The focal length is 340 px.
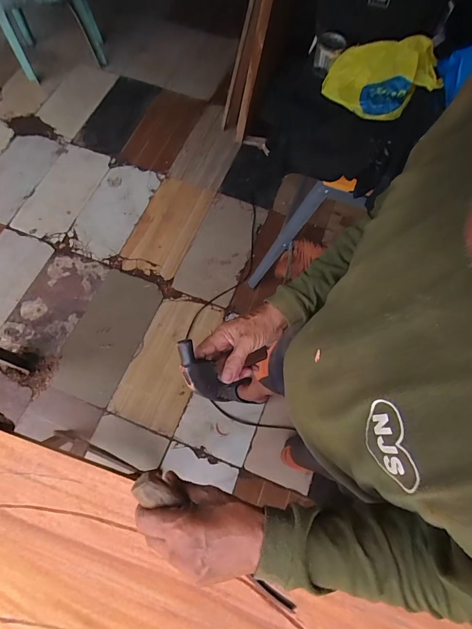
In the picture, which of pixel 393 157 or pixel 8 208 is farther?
pixel 8 208

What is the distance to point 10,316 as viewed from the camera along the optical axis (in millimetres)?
1521

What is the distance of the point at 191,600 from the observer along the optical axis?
0.438 metres

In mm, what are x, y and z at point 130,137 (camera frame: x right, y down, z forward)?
(-601, -1015, 1931)

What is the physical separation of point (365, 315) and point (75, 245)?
66.29 inches

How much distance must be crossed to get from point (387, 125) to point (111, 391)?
1.349 meters

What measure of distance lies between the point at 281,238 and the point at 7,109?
1.812 meters

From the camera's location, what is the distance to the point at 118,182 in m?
1.800

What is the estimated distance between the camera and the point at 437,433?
0.233 m

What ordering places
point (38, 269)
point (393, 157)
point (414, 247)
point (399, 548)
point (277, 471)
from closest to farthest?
1. point (414, 247)
2. point (399, 548)
3. point (393, 157)
4. point (277, 471)
5. point (38, 269)

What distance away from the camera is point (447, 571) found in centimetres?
29.1

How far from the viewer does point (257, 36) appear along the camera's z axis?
1.329 m

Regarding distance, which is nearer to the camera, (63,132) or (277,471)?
(277,471)

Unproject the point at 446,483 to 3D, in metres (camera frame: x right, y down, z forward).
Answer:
(0.142, 0.114, 0.228)

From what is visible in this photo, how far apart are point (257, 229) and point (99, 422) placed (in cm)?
114.5

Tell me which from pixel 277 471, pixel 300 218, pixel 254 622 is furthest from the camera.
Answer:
pixel 277 471

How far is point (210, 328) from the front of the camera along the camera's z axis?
1536mm

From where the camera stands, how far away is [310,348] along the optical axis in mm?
407

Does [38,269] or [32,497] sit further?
[38,269]

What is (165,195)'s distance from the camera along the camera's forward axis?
5.883 feet

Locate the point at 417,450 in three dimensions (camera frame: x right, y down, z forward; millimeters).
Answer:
(135, 101, 251)

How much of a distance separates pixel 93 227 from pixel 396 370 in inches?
68.56

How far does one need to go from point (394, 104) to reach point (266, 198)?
3.391 feet
